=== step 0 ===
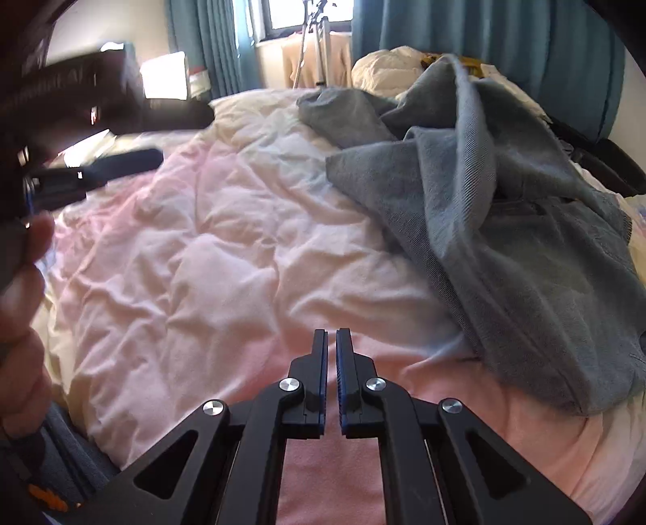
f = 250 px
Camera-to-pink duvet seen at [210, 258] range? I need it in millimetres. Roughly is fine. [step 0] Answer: 194 mm.
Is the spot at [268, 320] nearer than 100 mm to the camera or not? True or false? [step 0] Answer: False.
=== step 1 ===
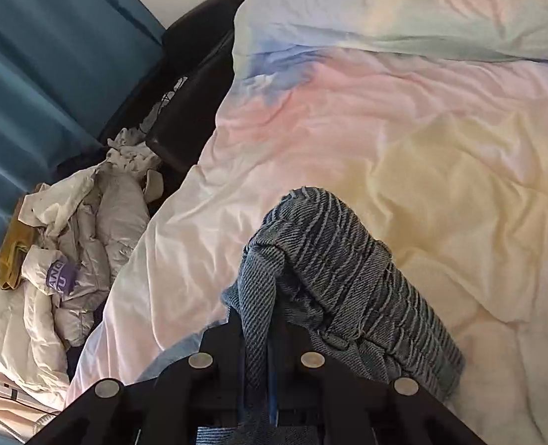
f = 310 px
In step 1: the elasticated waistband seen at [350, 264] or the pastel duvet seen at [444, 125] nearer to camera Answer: The elasticated waistband.
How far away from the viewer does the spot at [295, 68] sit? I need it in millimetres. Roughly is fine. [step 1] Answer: 491 mm.
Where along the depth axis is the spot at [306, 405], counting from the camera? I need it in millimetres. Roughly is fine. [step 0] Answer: 73 mm.
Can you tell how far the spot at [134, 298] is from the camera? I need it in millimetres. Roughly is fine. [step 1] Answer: 390 mm.
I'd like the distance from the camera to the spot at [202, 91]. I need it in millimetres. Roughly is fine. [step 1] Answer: 744 mm.
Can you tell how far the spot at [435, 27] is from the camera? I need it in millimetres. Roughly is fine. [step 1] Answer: 302 mm.
